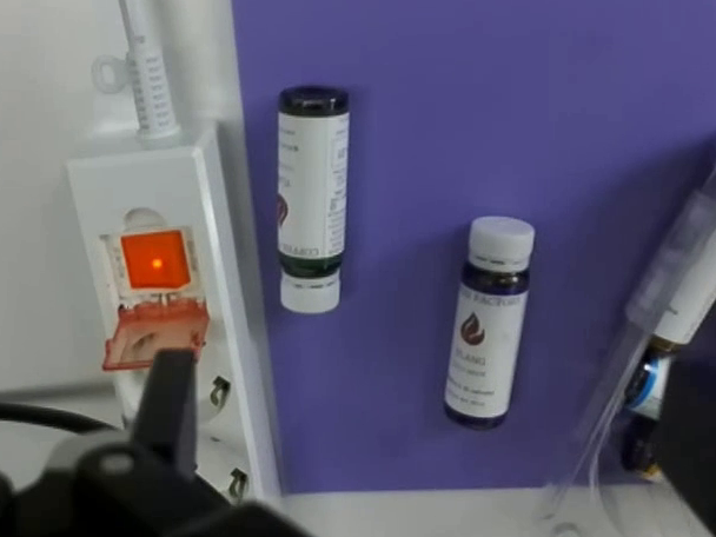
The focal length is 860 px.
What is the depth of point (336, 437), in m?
0.36
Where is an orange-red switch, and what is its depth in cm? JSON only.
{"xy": [153, 250], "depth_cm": 29.6}
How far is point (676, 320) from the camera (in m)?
0.30
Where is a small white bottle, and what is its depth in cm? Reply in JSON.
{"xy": [494, 277], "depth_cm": 30.3}
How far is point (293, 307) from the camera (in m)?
0.32
